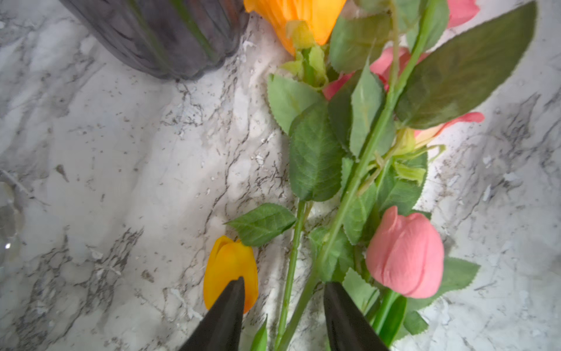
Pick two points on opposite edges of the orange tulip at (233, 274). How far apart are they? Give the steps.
True size ≈ 3.2 cm
Opposite edges: (205, 271), (257, 277)
Size in pixels = √((257 − 205)² + (277 − 271)²) = 52 px
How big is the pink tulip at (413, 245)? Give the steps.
True size ≈ 3.9 cm
Opposite edges: (392, 289), (427, 218)
Size in pixels = √((427 − 392)² + (289 − 218)²) = 79 px
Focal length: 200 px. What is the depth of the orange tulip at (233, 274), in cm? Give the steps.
Distance from the camera = focal length × true size / size in pixels = 200 × 3.2 / 52 = 12.3 cm
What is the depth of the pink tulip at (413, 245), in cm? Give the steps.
Distance from the camera = focal length × true size / size in pixels = 200 × 3.9 / 79 = 9.9 cm
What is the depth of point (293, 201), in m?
0.145
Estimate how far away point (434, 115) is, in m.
0.092
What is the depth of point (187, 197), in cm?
14.6
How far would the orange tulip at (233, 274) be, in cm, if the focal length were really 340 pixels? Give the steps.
Distance from the camera = focal length × true size / size in pixels = 340 × 3.2 / 52 = 20.9 cm
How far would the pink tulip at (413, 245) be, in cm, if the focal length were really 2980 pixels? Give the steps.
Distance from the camera = focal length × true size / size in pixels = 2980 × 3.9 / 79 = 147.1 cm
